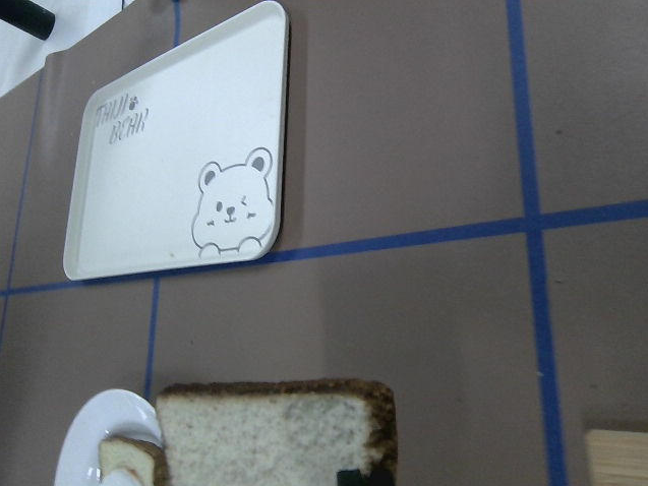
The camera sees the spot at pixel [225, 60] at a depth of 0.523 m.
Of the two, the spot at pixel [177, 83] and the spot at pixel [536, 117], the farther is the spot at pixel [177, 83].
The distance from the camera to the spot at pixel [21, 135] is 0.849 m.
